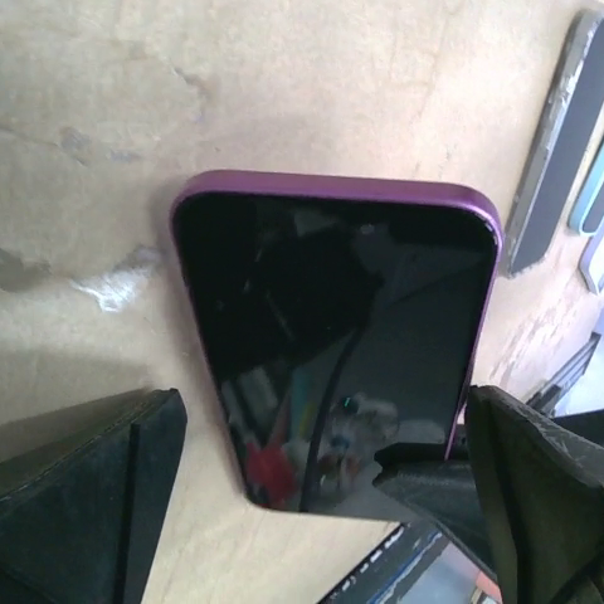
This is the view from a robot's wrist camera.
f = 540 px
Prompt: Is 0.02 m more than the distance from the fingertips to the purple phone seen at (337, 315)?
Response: no

